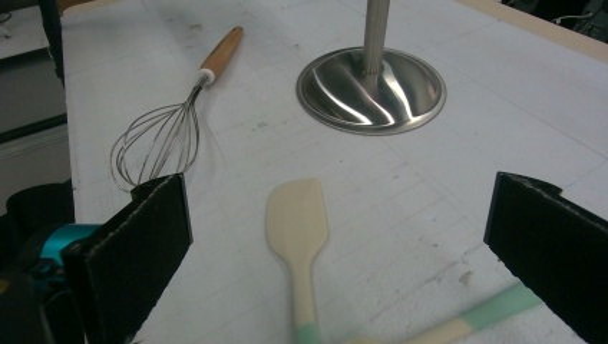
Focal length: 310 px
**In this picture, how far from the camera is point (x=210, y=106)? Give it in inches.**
The distance from the camera to point (x=210, y=106) is 12.2 in.

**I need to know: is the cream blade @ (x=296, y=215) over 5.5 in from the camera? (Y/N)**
Y

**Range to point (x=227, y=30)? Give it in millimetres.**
Measured from the camera, point (x=227, y=30) is 416 mm away.

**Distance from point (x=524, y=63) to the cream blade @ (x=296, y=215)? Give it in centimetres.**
Straight-line distance, the cream blade @ (x=296, y=215) to point (x=524, y=63): 29.8 cm.

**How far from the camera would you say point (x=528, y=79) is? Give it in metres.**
From where the picture was taken, point (x=528, y=79) is about 0.307 m away.

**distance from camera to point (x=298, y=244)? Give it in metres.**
Point (x=298, y=244) is at a depth of 0.206 m.

